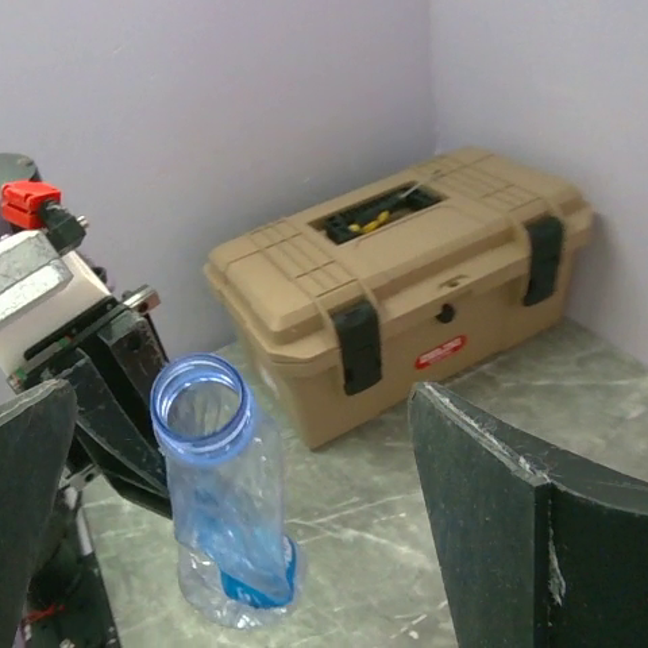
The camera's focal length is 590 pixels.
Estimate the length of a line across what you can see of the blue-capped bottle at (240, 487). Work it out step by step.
Real size ≈ 3.9 cm
Edge pixels: (172, 499), (283, 481)
Size in pixels = √((283 − 172)² + (499 − 481)²) = 112 px
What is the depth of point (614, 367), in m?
0.75
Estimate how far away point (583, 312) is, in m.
0.81
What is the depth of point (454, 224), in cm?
68.7
